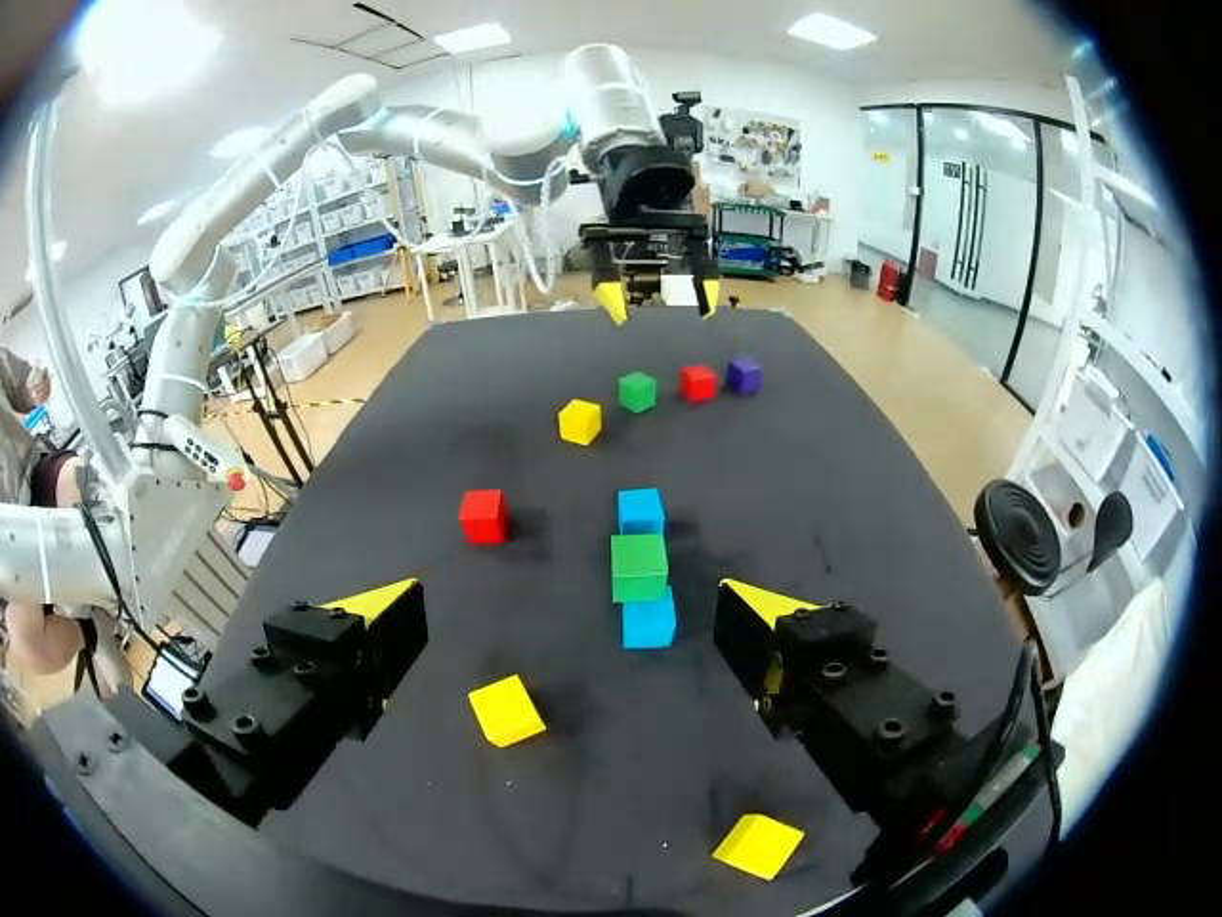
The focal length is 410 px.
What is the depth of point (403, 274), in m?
3.711
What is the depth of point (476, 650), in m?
0.232
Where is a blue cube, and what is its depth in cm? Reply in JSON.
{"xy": [642, 516], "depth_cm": 27.9}
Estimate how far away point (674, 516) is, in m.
0.316
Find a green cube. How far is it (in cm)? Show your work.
Pixel: (638, 554)
Endpoints: (611, 569), (666, 566)
Span in the image = √((666 − 611)² + (569 − 566)²) = 55 px
Physical span ≈ 3.0 cm
Distance = focal length × physical span / span in the image = 410 × 3.0 / 55 = 22.4 cm
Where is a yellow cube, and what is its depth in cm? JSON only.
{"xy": [506, 715], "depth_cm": 17.1}
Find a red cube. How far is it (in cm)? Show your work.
Pixel: (485, 514)
Endpoints: (484, 491), (484, 543)
Span in the image = 543 − 491 = 52 px
Physical span ≈ 4.0 cm
Distance = focal length × physical span / span in the image = 410 × 4.0 / 52 = 31.5 cm
